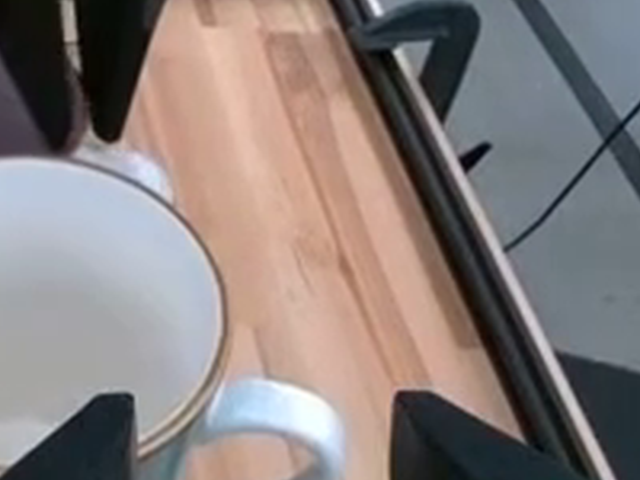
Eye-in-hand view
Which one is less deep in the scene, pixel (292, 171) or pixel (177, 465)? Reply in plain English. Pixel (177, 465) is in front.
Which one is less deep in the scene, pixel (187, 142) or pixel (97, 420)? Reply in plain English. Pixel (97, 420) is in front.
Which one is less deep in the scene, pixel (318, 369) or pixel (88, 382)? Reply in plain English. Pixel (88, 382) is in front.
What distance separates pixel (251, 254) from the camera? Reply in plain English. Roughly 622 millimeters from the viewpoint.
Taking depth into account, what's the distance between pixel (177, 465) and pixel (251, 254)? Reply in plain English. They're about 383 millimeters apart.
